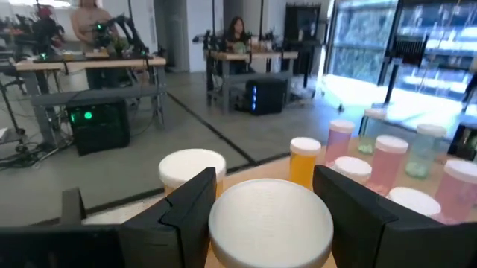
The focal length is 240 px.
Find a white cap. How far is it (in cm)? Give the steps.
Location: (270, 222)
Edge pixels: (208, 222), (332, 222)
Apparent size = 332 - 208 = 124 px
Physical size ≈ 4.4 cm
Distance = focal length · physical size / apparent size = 240 · 4.4 / 124 = 8.5 cm
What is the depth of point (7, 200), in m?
1.587
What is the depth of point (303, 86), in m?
4.426
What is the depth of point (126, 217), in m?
0.210
